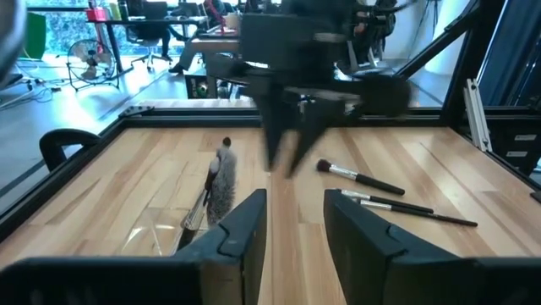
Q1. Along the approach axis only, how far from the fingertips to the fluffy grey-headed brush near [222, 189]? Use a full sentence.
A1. The approach-axis offset between the TCP and the fluffy grey-headed brush near [222, 189] is 100 millimetres.

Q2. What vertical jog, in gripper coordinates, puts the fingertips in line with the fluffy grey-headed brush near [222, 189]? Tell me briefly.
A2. It's 45 millimetres down in the gripper's frame.

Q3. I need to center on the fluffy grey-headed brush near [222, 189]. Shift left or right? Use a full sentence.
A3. For alignment with the fluffy grey-headed brush near [222, 189], the direction of travel is left.

